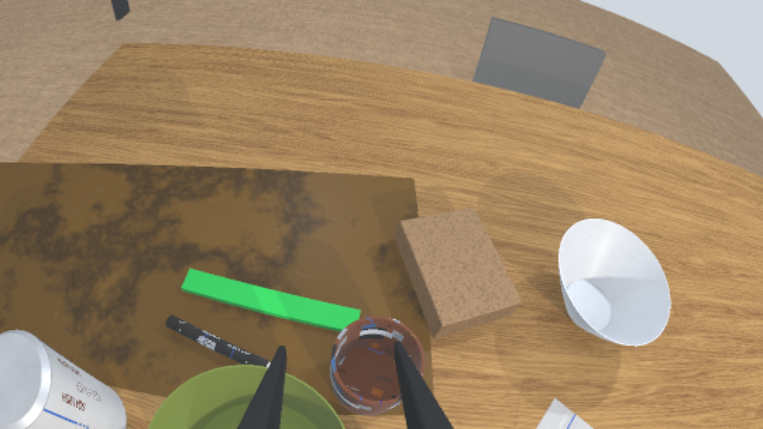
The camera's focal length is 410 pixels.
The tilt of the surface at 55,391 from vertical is 1°.
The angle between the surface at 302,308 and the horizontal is 0°.
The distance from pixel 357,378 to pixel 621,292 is 28.4 centimeters.
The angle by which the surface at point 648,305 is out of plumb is 34°.
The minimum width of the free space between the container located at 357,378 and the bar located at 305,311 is 1.1 centimeters.
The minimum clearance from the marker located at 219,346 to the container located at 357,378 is 3.5 centimeters.
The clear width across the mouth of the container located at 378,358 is 5.9 centimeters.
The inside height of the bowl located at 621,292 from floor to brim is 5.5 centimeters.
